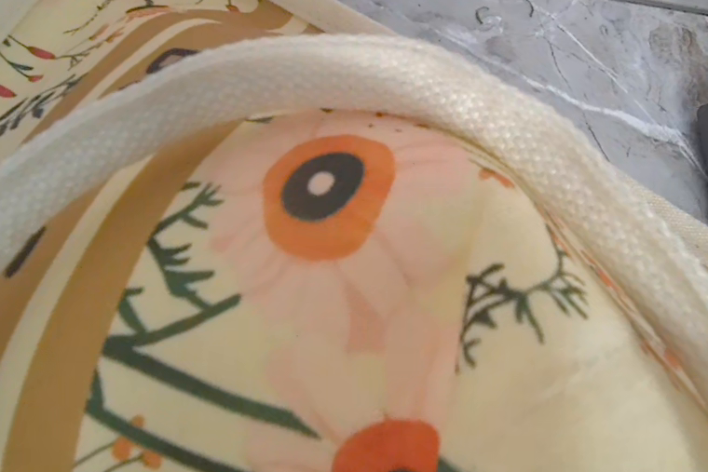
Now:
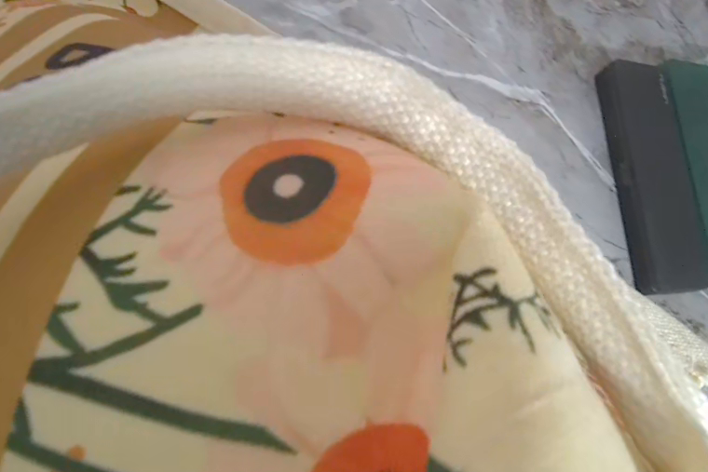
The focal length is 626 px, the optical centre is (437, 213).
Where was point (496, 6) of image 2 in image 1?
[642, 42]
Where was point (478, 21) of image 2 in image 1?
[622, 57]
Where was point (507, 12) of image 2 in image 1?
[652, 49]
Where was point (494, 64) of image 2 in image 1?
[634, 101]
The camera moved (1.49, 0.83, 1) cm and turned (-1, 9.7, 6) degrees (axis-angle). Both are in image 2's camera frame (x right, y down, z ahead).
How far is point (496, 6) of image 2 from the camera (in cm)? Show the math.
In image 1: (642, 42)
Lens distortion: small, but non-square pixels can throw off triangulation
Depth: about 53.1 cm
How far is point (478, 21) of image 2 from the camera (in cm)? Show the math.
In image 1: (622, 57)
Lens distortion: small, but non-square pixels can throw off triangulation
Depth: about 51.5 cm
